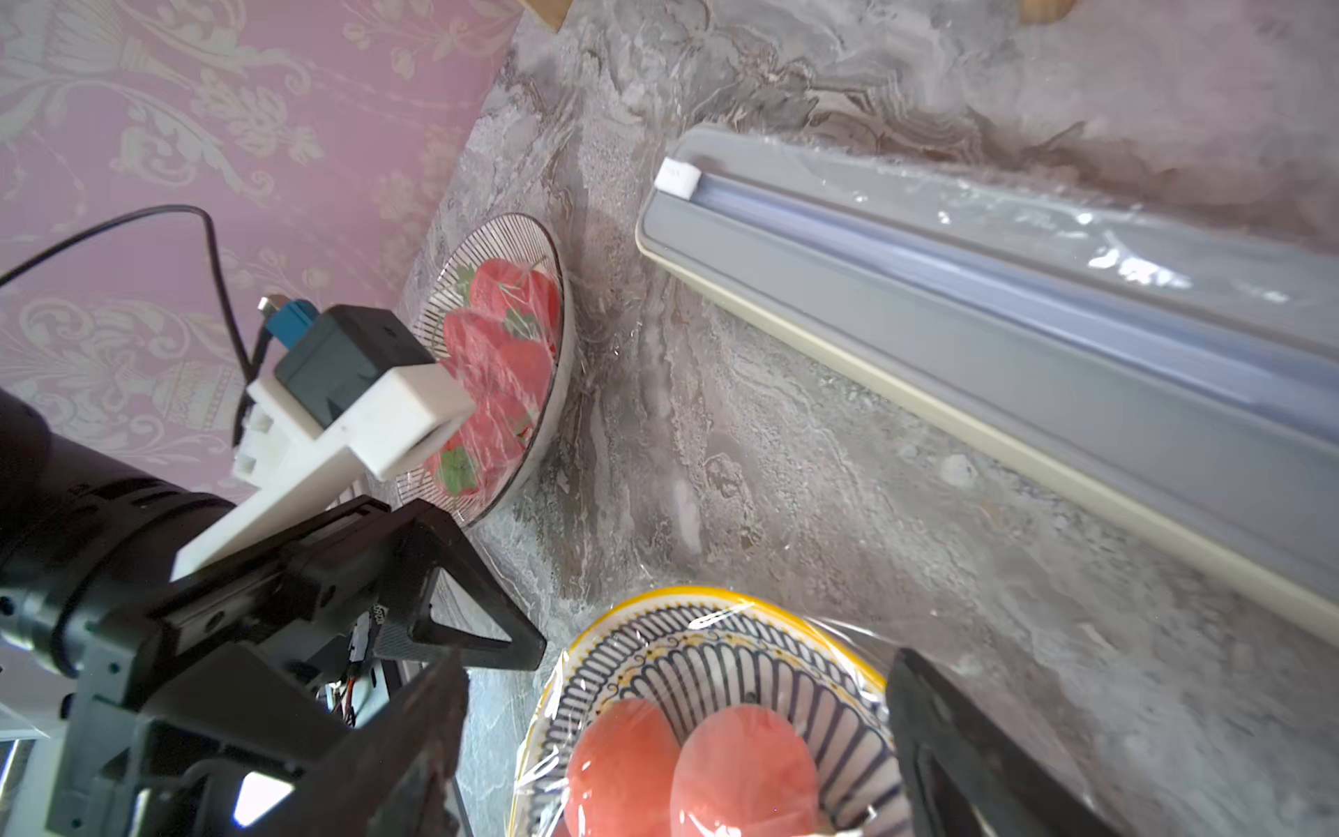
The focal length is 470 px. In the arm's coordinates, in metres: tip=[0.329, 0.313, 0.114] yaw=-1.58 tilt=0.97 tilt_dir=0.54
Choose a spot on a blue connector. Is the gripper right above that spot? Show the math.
Blue connector: pixel (290, 330)
Going straight down, the gripper lands at: (802, 644)
Gap right in the image ≈ -0.117 m
Gap up in the image ≈ 0.087 m
Image right, in the arm's axes = (cos(yaw), sin(yaw)) = (cos(-1.58), sin(-1.58)) = (-0.009, -1.000)
Image up, in the arm's axes = (-sin(yaw), cos(yaw)) = (1.000, -0.009)
Move = gap right * image right + gap up * image up = -0.117 * (-0.009, -1.000) + 0.087 * (1.000, -0.009) = (0.088, 0.116) m
Goal = tip + move = (0.329, 0.313) + (0.088, 0.116) = (0.417, 0.429) m
Length of the move = sqrt(0.088^2 + 0.116^2) = 0.146 m
Lined up (within 0.02 m)? 0.146 >= 0.02, so no
